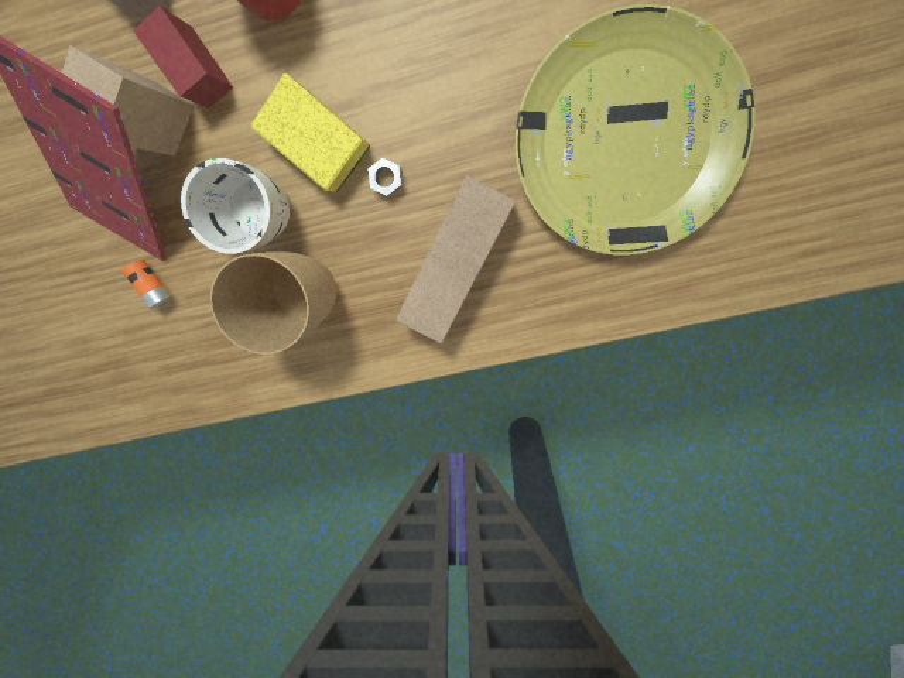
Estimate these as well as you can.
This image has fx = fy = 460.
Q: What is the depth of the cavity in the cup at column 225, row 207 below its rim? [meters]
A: About 0.064 meters.
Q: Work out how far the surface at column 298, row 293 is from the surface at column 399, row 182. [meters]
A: About 0.169 meters.
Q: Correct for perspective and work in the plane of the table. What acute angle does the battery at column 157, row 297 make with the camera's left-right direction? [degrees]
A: About 59°.
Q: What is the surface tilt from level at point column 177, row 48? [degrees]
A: About 1°.
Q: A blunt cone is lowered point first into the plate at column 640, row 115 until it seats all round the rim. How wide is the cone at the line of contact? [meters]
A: About 0.216 meters.
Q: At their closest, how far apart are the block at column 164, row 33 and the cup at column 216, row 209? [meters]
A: About 0.070 meters.
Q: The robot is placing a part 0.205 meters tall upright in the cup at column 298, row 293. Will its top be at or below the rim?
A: No.
